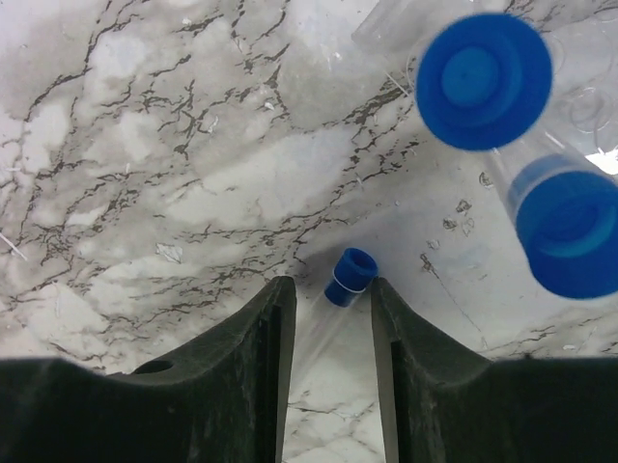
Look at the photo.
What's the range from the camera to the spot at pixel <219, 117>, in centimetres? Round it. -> 14 centimetres from the camera.
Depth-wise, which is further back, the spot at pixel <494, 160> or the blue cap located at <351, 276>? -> Looks like the blue cap located at <351, 276>.
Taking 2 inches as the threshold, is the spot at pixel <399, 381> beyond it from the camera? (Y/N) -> Y
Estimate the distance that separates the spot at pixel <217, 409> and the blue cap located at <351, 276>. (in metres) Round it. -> Around 0.08 metres.
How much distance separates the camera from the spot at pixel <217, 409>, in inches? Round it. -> I'd estimate 3 inches.
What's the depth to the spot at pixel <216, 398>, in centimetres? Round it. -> Depth: 7 centimetres.
